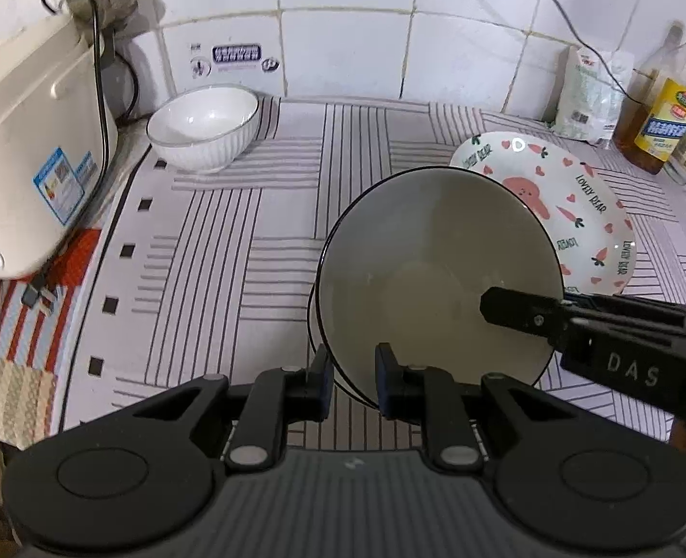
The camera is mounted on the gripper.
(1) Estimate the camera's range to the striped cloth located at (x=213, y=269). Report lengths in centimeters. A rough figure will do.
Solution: 29 centimeters
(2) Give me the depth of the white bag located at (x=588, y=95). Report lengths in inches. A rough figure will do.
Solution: 13 inches
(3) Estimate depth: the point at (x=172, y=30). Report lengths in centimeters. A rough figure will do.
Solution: 32 centimeters
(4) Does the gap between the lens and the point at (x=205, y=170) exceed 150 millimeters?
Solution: Yep
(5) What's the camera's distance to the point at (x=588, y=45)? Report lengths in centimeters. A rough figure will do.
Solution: 31 centimeters
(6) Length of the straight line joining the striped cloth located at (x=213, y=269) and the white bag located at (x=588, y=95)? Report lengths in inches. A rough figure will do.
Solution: 19 inches
